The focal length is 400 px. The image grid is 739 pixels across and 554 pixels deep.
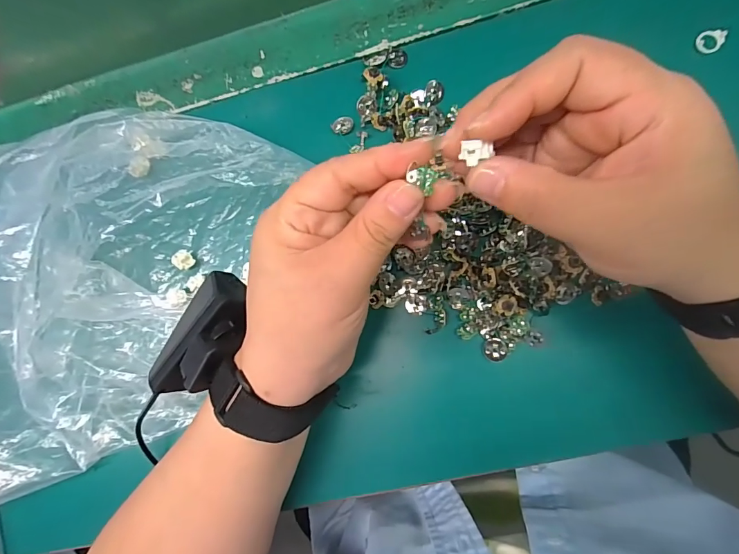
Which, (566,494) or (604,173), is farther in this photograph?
(566,494)

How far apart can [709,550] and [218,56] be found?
444 millimetres

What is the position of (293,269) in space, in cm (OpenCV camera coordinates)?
(-3.2, -0.3, 16.9)

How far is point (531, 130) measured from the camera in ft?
0.584

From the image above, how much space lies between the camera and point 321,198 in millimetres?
171

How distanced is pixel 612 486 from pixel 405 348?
0.563 feet

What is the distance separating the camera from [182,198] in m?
0.308

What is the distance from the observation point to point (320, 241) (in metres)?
0.175

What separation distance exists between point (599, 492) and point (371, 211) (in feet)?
0.843

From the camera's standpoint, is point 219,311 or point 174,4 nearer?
point 219,311

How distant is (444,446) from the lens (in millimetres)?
338

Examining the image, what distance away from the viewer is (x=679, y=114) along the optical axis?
0.133 m

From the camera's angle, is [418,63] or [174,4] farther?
[174,4]

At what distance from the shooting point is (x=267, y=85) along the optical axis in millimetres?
305

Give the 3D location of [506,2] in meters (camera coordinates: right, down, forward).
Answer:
(0.096, -0.192, 0.288)

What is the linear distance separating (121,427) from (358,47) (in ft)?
1.088

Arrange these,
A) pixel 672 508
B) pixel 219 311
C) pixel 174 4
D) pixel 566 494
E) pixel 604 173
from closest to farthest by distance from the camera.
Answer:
pixel 604 173
pixel 219 311
pixel 672 508
pixel 566 494
pixel 174 4

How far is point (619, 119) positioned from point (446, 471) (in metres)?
0.293

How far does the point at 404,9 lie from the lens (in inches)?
11.67

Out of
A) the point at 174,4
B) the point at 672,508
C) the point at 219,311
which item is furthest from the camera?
the point at 174,4

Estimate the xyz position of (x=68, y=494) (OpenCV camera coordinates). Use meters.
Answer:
(-0.260, 0.189, 0.337)

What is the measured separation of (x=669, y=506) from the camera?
25.1cm

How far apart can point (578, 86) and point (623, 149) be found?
2.8 cm
